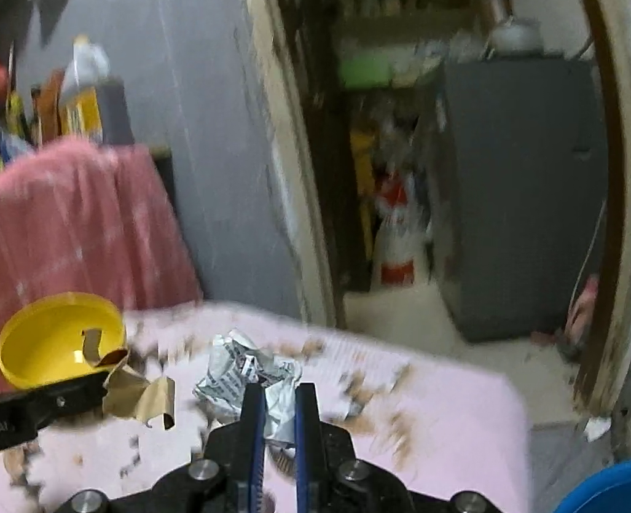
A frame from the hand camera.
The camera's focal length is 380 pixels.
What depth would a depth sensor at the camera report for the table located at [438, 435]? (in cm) 24.1 centimeters.
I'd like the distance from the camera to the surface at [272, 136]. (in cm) 66.0 centimeters.
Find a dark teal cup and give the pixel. This image doesn't seem to have a dark teal cup in it.
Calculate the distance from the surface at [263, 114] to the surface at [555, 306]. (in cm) 101.3 centimeters.
